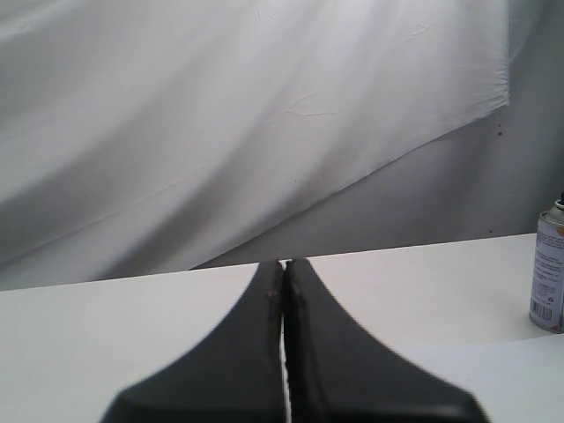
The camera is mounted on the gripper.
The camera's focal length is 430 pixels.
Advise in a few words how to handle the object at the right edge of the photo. Grip its sides gently, keeping it upright.
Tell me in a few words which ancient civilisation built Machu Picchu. The Inca civilisation
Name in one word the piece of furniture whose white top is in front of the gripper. Table
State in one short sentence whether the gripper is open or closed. The gripper is closed.
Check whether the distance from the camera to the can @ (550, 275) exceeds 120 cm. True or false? false
